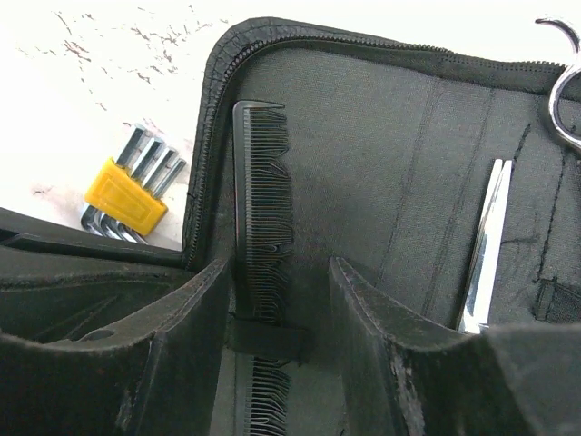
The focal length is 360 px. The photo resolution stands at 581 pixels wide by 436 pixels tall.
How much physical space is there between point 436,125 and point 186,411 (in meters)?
0.13

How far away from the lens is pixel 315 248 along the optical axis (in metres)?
0.15

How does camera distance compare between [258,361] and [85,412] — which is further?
[258,361]

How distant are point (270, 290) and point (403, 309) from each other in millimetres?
75

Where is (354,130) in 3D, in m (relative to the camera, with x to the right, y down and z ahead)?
(0.024, -0.035, 0.141)

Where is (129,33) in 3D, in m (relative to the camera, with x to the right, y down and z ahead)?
(-0.070, -0.080, 0.151)

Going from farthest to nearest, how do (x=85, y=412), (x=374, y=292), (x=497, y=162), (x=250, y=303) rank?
(x=250, y=303) > (x=497, y=162) > (x=374, y=292) > (x=85, y=412)

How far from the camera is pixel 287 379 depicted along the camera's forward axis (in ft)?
0.54

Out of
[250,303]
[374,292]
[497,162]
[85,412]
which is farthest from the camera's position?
[250,303]

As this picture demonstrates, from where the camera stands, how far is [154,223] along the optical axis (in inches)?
6.42

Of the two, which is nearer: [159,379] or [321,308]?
[159,379]

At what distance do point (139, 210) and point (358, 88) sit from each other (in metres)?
0.11

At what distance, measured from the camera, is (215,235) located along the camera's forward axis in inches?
6.01

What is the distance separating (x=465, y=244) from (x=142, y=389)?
0.13 metres

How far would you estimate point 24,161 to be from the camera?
0.567 feet

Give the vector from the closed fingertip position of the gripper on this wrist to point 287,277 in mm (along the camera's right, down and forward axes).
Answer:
(4, 5, 6)

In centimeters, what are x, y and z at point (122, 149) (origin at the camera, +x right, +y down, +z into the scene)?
(-7.5, -3.1, 15.5)

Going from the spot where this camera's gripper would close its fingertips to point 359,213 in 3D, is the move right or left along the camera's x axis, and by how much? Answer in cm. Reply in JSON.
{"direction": "right", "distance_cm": 3.4}

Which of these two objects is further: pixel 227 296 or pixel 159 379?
pixel 227 296

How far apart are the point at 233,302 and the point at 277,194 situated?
51 millimetres

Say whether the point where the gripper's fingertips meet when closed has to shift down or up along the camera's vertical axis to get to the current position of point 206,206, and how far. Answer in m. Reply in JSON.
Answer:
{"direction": "up", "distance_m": 0.025}

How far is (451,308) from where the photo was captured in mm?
149

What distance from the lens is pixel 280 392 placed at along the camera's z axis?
0.16m

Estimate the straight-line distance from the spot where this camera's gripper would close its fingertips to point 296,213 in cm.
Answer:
2.3

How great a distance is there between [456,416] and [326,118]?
0.387 ft

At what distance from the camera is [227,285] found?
0.14 m

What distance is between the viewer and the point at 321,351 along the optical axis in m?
0.16
